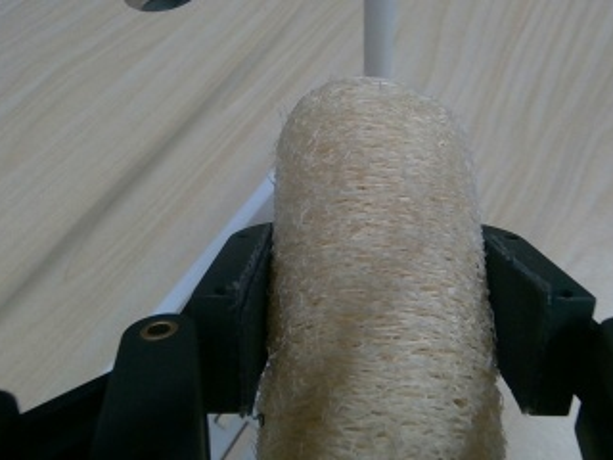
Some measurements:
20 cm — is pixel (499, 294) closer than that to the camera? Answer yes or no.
yes

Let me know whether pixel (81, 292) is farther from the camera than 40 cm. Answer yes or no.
no

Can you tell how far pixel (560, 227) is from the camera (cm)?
15.6 cm

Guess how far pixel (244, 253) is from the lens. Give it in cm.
8.0 cm

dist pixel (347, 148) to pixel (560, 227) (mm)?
127 mm

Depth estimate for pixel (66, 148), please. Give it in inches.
7.9 in

